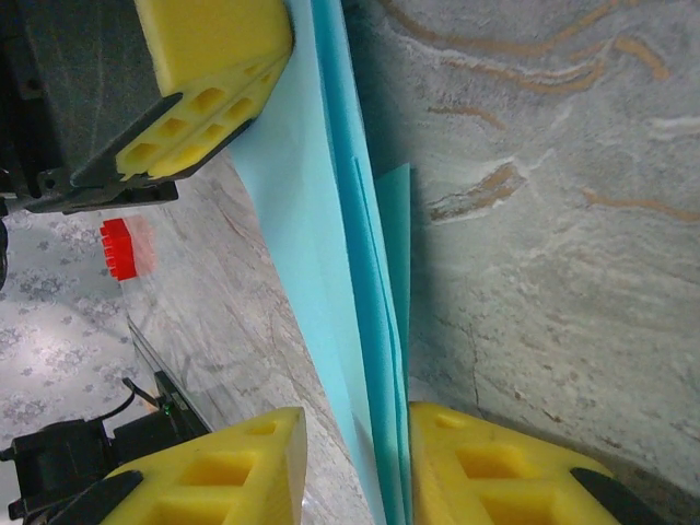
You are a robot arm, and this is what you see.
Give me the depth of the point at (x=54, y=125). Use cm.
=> Around 10.5 cm
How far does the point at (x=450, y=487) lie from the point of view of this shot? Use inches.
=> Around 2.4 in
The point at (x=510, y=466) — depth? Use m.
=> Around 0.071 m
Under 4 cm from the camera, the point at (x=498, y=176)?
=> No
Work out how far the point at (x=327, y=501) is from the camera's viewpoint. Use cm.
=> Around 19.2 cm
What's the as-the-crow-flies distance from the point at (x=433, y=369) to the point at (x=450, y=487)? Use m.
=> Around 0.050 m
